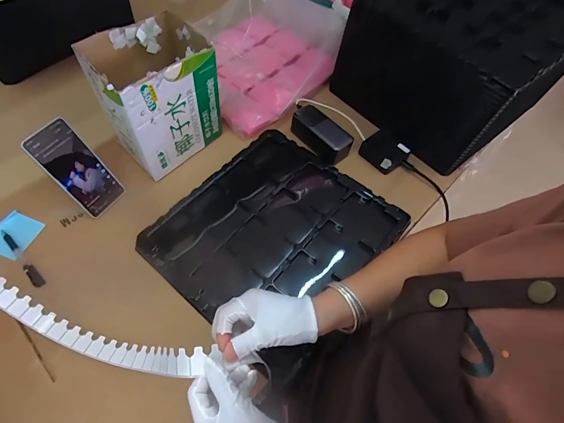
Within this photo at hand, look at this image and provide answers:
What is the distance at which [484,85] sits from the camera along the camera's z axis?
548 mm

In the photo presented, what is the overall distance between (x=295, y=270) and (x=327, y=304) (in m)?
0.162

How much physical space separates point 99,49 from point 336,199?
482mm

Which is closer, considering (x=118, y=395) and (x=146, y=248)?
(x=118, y=395)

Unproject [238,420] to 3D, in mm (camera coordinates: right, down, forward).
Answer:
(-43, 201, 312)

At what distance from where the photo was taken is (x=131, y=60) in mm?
570

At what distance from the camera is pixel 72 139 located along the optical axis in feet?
1.696

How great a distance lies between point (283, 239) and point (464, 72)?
40.0cm

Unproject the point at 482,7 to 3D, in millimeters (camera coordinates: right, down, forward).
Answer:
(383, -393, 670)

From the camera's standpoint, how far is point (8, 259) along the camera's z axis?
0.508 meters

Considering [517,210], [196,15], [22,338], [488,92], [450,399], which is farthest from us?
[196,15]

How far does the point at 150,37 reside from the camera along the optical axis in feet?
1.885

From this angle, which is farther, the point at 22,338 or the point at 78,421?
the point at 22,338

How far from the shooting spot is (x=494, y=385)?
0.249 meters

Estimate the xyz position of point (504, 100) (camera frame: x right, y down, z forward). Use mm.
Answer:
(344, -174, 546)

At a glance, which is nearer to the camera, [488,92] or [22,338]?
[22,338]

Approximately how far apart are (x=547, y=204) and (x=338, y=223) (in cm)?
32.0

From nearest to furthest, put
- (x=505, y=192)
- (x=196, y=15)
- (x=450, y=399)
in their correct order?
(x=450, y=399)
(x=196, y=15)
(x=505, y=192)

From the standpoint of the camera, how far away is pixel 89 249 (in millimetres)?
537

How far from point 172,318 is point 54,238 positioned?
26.4 cm

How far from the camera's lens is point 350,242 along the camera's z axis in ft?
1.925

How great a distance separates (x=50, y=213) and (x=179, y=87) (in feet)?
1.096

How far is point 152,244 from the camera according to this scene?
539 millimetres
